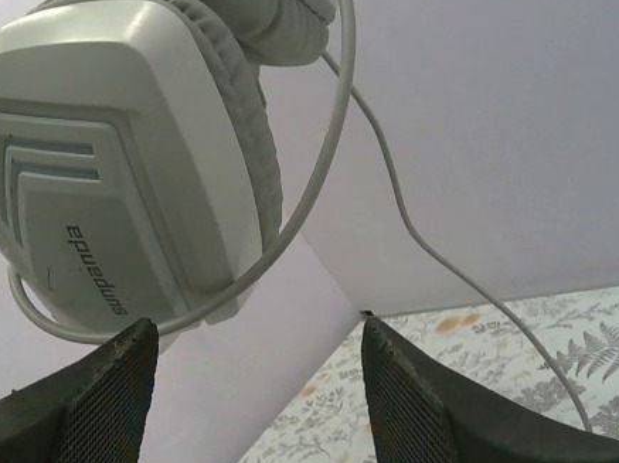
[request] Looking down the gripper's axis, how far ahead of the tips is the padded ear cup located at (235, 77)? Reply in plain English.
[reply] For the fingertips to be even with the padded ear cup located at (235, 77), the arm must advance 0.053 m.
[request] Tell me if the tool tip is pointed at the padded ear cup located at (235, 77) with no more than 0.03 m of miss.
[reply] No.
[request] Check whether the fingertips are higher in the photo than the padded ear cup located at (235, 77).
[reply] No.
